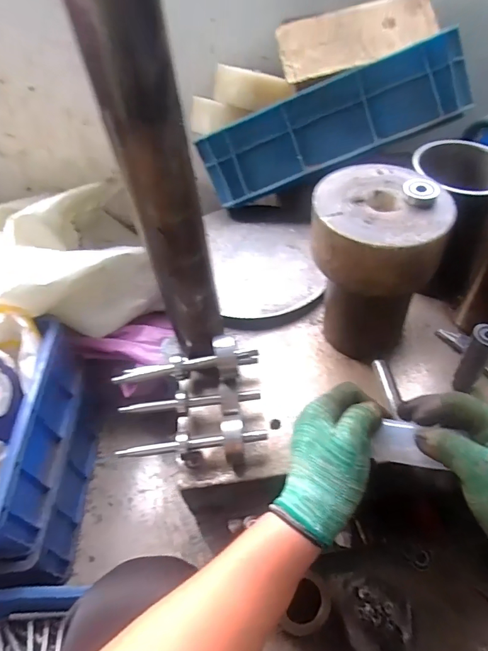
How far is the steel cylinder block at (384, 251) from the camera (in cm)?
53.5
